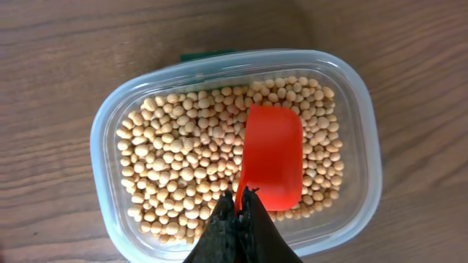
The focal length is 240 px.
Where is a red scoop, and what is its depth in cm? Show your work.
Pixel: (272, 156)
Opposite edges: (243, 155), (302, 164)
Span in pixels = √((302 − 243)² + (164 − 155)²) = 60 px
Real span ≈ 3.4 cm
Distance = focal length × real span ÷ span in pixels = 240 × 3.4 ÷ 60 = 13.6 cm
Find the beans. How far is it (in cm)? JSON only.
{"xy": [183, 154], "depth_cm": 14.8}
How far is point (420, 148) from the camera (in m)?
0.211
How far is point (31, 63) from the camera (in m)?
0.193
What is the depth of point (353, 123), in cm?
14.3
